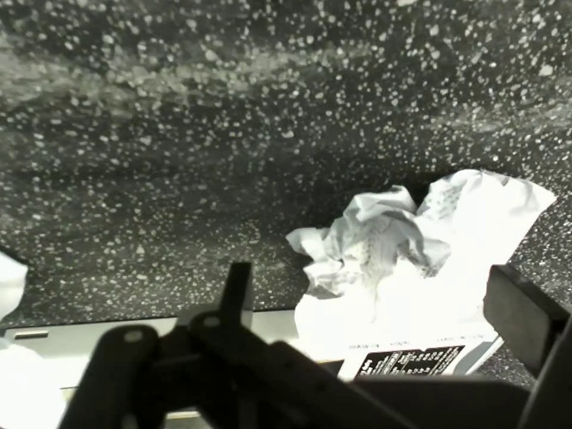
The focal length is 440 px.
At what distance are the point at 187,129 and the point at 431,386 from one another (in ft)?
0.366

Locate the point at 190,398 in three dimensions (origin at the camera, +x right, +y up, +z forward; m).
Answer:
(-0.025, -0.049, 0.115)

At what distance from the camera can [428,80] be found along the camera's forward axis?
0.506 feet

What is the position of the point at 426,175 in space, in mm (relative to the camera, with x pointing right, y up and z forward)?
(60, 17, 188)

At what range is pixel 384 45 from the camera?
0.142m

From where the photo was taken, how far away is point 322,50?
0.460ft

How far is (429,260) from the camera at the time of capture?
0.164 meters

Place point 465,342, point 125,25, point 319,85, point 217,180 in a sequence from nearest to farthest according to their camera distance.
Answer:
point 125,25 → point 319,85 → point 217,180 → point 465,342

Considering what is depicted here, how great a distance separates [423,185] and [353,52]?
7.5 centimetres

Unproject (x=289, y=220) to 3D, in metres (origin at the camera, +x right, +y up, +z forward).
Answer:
(0.001, -0.003, 0.196)

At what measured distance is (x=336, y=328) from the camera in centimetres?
20.9

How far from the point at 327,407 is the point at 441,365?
0.237 m

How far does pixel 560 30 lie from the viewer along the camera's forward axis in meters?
0.148

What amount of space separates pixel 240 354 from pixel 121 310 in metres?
0.154

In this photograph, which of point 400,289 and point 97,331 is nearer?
point 400,289

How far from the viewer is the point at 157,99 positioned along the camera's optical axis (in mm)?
144

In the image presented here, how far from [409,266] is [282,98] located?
0.082 m

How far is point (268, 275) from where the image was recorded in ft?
0.737

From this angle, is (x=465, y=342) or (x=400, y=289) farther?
(x=465, y=342)

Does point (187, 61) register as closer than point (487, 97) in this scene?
Yes

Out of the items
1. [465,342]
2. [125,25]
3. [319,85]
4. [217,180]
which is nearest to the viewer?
[125,25]

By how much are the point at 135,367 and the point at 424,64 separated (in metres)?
0.128

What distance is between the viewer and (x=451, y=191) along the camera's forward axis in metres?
0.178
